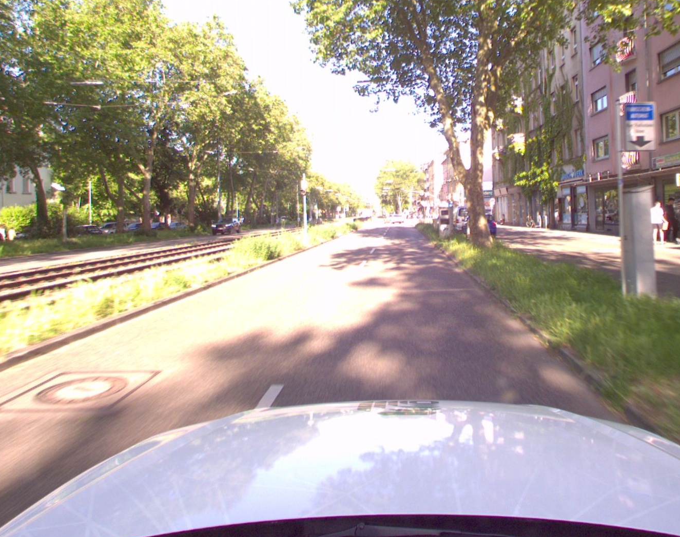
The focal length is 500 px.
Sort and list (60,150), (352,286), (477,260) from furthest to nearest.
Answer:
(60,150), (477,260), (352,286)

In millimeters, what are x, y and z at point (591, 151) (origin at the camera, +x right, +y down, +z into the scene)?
(15739, -7151, 28965)

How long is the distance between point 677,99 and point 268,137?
1390 inches

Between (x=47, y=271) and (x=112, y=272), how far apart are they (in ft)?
7.74

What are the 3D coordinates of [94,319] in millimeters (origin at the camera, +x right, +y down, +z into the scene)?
(-3346, 665, 7407)

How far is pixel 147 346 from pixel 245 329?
4.12 feet

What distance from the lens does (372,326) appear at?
712cm

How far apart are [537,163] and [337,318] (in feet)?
126

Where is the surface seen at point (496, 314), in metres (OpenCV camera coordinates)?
(2.39, 0.69, 7.43)

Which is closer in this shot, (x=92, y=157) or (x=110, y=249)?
(x=110, y=249)

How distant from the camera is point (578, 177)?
31.8 metres

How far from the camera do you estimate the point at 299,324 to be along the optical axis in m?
7.34

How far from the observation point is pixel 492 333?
6386mm

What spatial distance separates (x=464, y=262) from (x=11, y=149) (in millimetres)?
31656

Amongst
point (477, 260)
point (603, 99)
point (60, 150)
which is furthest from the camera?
point (60, 150)

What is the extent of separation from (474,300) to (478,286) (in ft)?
5.47

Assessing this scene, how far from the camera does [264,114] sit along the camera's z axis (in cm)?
4603

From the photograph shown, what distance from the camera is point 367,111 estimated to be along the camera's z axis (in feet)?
74.2

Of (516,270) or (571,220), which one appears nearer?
(516,270)

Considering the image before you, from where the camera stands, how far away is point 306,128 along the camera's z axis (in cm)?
7853

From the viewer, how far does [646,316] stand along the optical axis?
5005mm

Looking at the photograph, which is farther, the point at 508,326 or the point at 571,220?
the point at 571,220

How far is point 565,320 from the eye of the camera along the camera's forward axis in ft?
18.0
